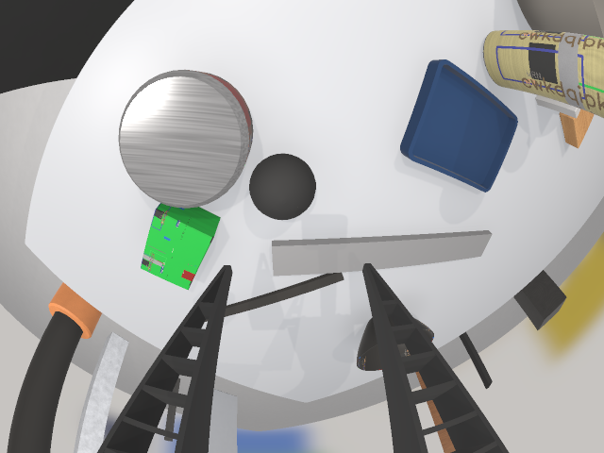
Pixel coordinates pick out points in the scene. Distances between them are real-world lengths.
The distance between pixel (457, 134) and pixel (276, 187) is 15.4 centimetres.
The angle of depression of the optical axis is 56°.
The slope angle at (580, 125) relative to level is 0°.
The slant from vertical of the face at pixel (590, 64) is 0°.
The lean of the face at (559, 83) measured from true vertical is 0°.
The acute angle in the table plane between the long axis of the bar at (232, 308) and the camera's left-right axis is 21°.
